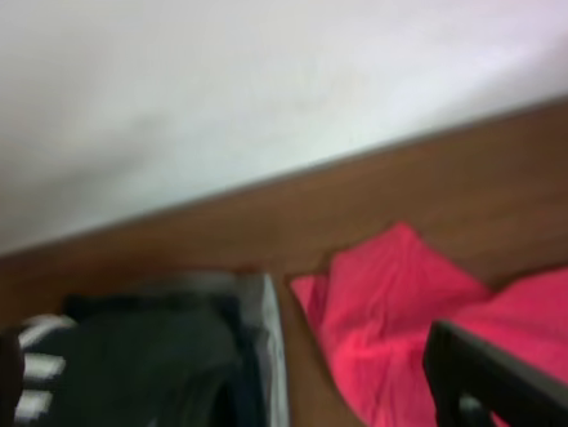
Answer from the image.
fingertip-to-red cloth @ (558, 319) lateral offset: Right: 30cm
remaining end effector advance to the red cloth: 22cm
